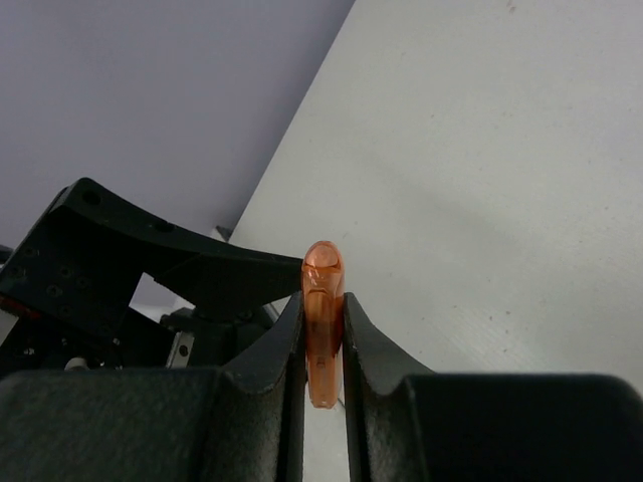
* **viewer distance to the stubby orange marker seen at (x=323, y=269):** 11.3 centimeters
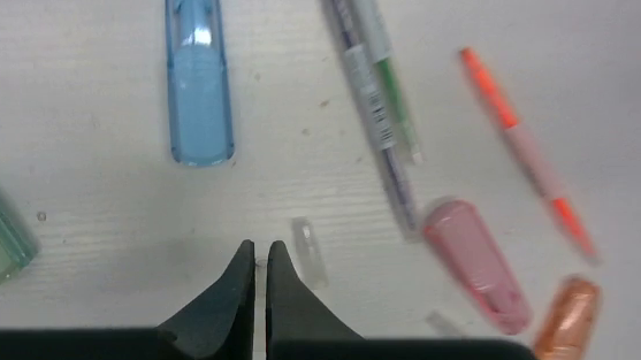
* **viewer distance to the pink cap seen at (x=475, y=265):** 23.0 centimeters
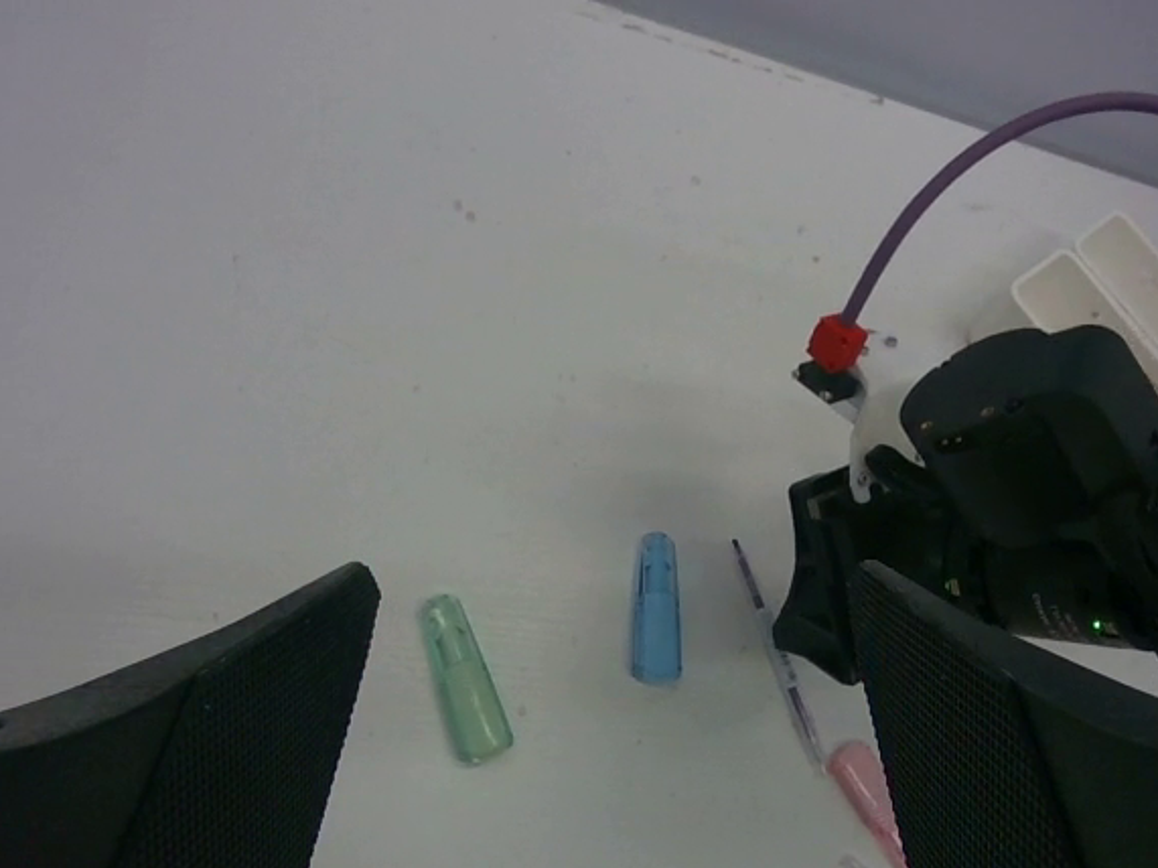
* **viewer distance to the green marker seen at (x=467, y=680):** 38.9 centimeters
